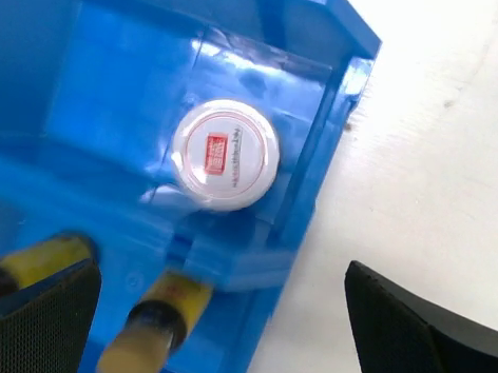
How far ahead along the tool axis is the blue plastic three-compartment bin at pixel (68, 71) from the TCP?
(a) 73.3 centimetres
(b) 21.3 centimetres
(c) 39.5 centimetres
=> b
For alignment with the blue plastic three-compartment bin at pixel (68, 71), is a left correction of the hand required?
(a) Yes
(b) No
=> a
